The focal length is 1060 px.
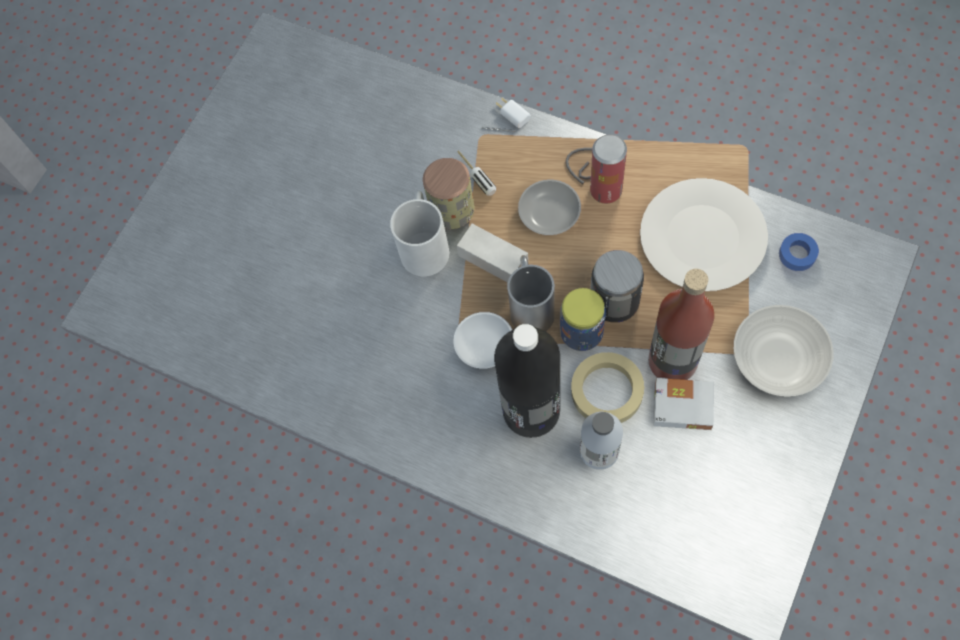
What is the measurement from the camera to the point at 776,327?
162.8cm

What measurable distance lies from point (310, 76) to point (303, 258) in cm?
35.7

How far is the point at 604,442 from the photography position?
1.469m

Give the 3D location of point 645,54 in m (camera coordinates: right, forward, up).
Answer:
(0.448, 2.873, 0.719)

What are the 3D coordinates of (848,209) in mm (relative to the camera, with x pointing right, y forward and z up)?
(923, 2656, 277)

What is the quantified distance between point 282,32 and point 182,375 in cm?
66.4

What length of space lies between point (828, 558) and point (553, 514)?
3.457 feet

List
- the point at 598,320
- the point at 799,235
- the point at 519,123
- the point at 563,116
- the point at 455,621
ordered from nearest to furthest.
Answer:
the point at 598,320, the point at 799,235, the point at 519,123, the point at 455,621, the point at 563,116

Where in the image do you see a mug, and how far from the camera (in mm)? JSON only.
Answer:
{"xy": [417, 230], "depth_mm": 1729}

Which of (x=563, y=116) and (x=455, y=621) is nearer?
(x=455, y=621)

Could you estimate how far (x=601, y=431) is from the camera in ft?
4.744

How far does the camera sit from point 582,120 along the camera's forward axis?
2.808m

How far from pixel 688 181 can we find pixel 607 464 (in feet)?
1.626

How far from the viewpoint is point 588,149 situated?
5.828 feet

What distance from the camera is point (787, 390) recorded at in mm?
1581

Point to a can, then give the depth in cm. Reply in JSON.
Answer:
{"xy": [608, 168], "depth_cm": 163.1}

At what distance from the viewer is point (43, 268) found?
9.023ft

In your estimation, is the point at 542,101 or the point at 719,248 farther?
the point at 542,101

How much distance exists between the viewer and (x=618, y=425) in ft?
4.863
